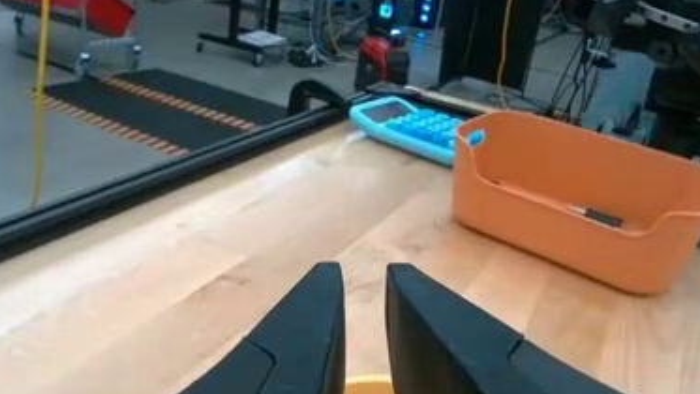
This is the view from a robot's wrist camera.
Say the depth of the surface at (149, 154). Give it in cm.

~261.1 centimeters

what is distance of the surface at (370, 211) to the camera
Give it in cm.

~53.7 centimeters

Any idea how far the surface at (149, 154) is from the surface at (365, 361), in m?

~2.441 meters

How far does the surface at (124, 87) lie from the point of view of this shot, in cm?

~341.7 centimeters

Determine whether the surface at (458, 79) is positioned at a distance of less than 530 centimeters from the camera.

yep

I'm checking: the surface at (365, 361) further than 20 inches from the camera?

nope

